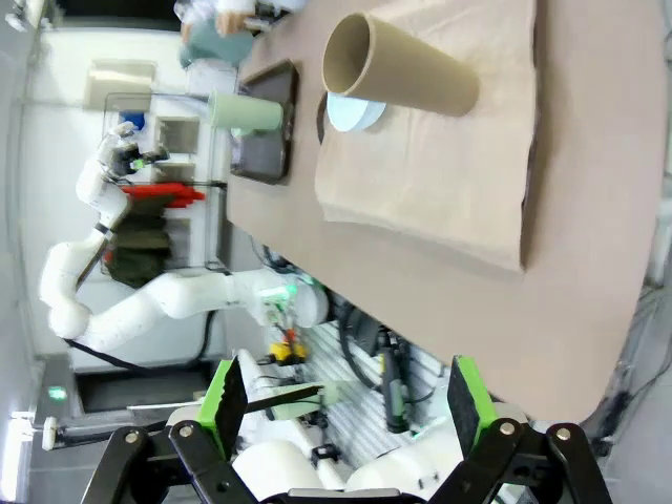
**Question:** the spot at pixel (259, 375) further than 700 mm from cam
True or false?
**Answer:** True.

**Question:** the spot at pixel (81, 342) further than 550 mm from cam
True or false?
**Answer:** True.

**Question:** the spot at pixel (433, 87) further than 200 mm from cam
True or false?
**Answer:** True.

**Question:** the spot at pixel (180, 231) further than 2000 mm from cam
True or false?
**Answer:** True.

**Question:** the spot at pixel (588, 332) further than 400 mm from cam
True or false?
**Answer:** False.

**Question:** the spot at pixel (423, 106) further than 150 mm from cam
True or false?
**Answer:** True.

